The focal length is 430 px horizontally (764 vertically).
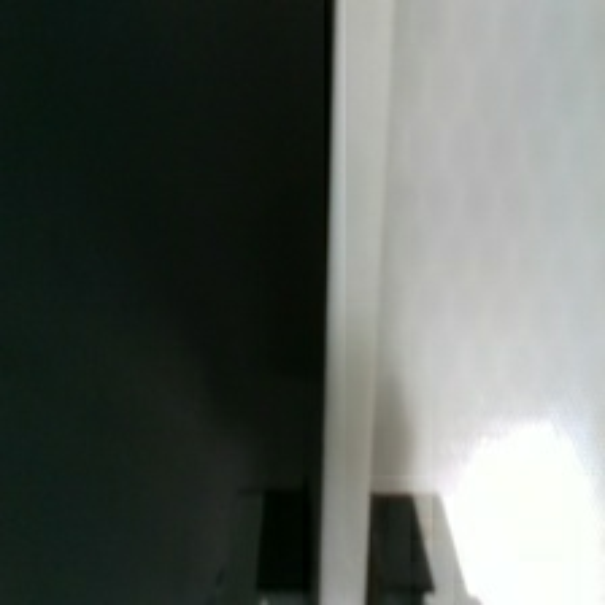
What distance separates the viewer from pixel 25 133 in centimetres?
8.9

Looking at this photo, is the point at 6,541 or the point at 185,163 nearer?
the point at 185,163

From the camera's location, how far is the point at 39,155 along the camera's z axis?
90 millimetres

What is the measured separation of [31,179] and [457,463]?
10.5 cm

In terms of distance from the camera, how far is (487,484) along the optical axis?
0.107 metres

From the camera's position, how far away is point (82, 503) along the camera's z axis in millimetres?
105

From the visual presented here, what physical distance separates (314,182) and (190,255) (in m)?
0.028

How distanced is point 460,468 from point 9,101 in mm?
112

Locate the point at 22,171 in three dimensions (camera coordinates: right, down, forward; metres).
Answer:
(-0.060, -0.015, 0.090)

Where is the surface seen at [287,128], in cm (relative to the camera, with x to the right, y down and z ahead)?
(-0.4, -1.9, 8.4)

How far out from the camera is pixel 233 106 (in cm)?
8.4

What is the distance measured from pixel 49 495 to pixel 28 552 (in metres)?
0.012

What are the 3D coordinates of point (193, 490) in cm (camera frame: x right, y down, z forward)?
(-2.7, 2.6, 10.1)

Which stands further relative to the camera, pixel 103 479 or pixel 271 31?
pixel 103 479

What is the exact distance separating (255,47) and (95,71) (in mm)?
33

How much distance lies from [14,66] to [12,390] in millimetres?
42

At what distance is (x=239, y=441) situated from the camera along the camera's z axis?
3.84 inches

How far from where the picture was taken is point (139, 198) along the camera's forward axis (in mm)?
89

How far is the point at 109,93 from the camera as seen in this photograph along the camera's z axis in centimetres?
8.6

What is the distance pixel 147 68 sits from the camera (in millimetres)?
84
